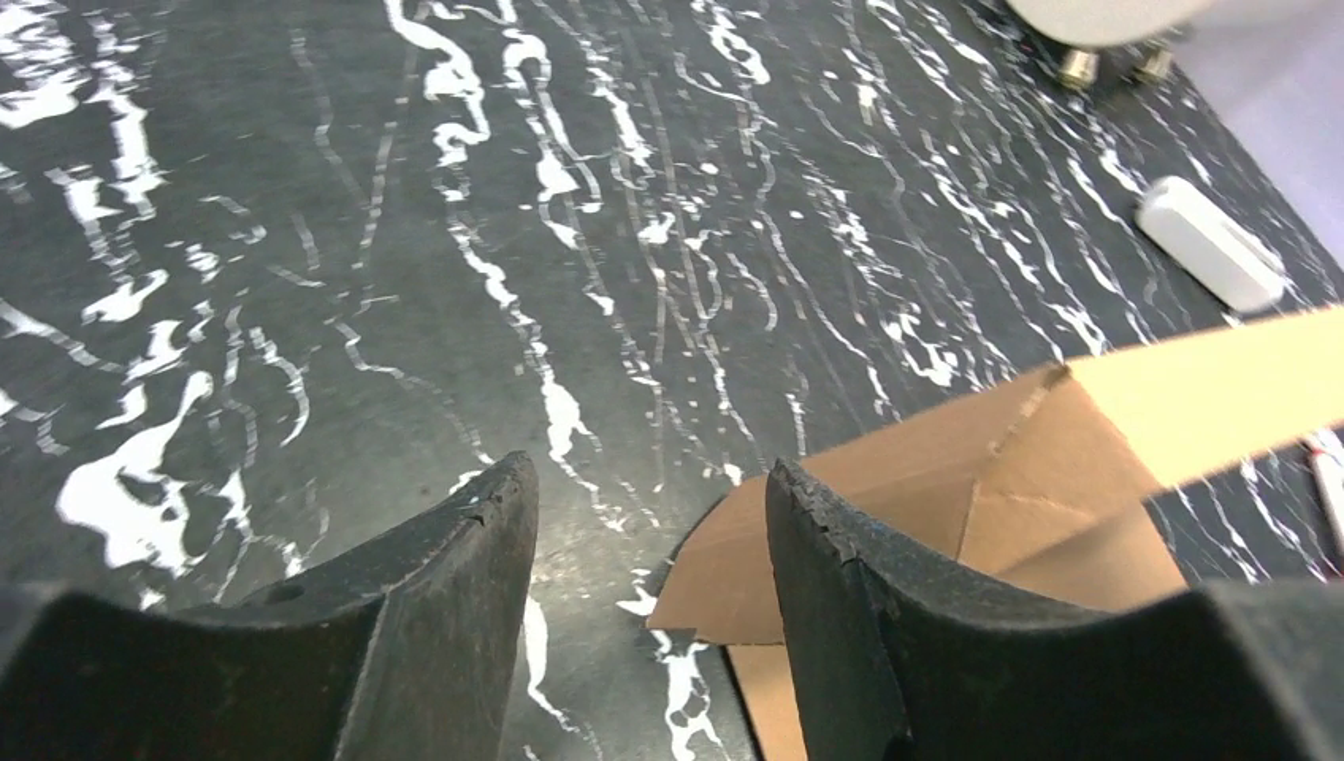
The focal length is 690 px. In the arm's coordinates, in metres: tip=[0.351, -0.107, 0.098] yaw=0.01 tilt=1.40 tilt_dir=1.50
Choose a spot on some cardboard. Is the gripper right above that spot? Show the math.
Cardboard: pixel (1015, 476)
Going straight down, the gripper lands at: (547, 563)
Error right in the picture ≈ 0.067 m
Error up in the picture ≈ -0.006 m (measured in the arm's xy plane; from this camera angle, the point appears above the landing spot)
Picture right, in the arm's axes = (cos(yaw), sin(yaw)) = (cos(0.01), sin(0.01)) = (1.000, 0.010)
Picture up, in the arm's axes = (-sin(yaw), cos(yaw)) = (-0.010, 1.000)
Move = error right × picture right + error up × picture up = 0.067 × (1.000, 0.010) + (-0.006) × (-0.010, 1.000) = (0.067, -0.005) m
Goal = tip + move = (0.351, -0.107) + (0.067, -0.005) = (0.418, -0.112) m
Distance to move = √(0.067² + (-0.005)²) = 0.067 m
Lined up (within 0.02 m)? 0.067 ≥ 0.02, so no
